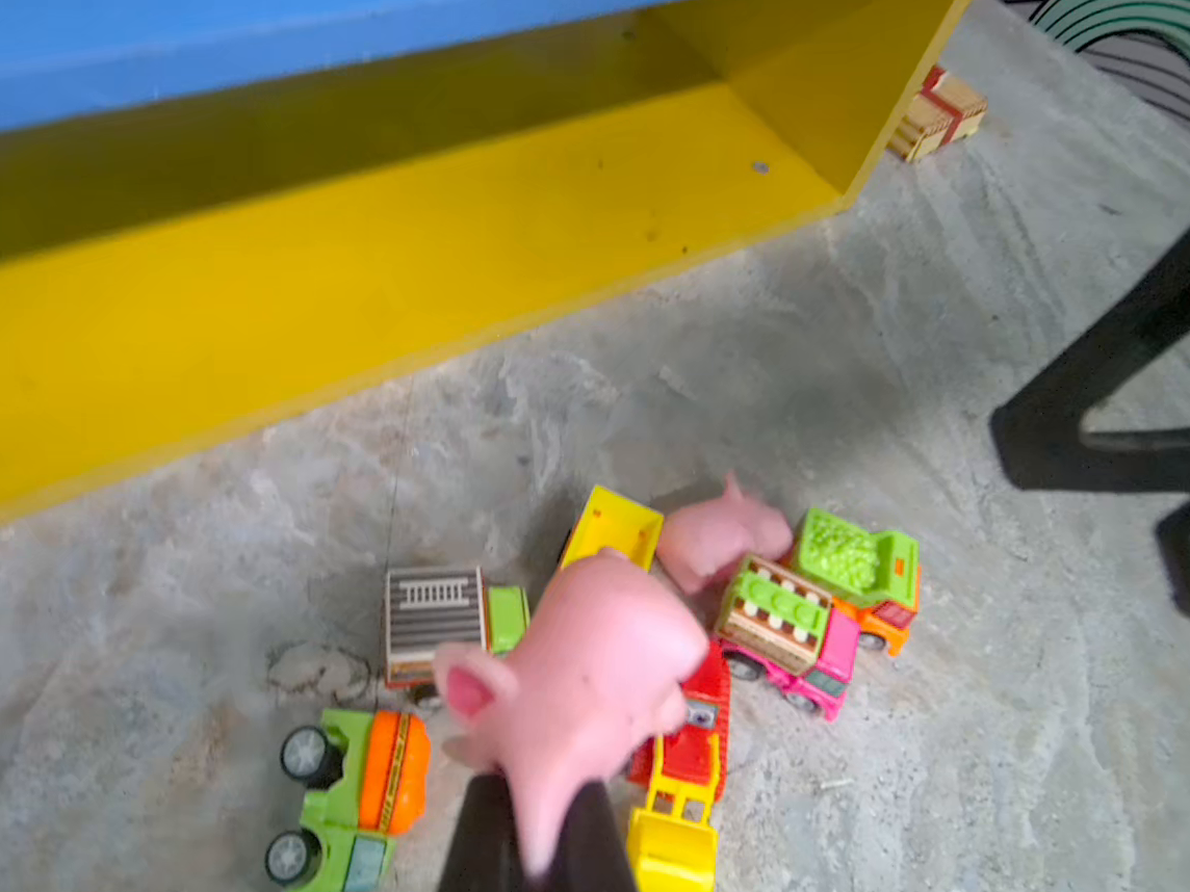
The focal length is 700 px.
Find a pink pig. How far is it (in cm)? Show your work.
Position in the image: (558, 705)
Opposite edges: (481, 771), (703, 630)
Apparent size = sqrt((703 - 481)^2 + (771 - 630)^2) = 263 px
Actual size ≈ 3.8 cm
Distance = focal length * actual size / apparent size = 700 * 3.8 / 263 = 10.1 cm
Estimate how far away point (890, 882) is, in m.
0.215
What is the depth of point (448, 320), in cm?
29.7
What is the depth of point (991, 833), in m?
0.226
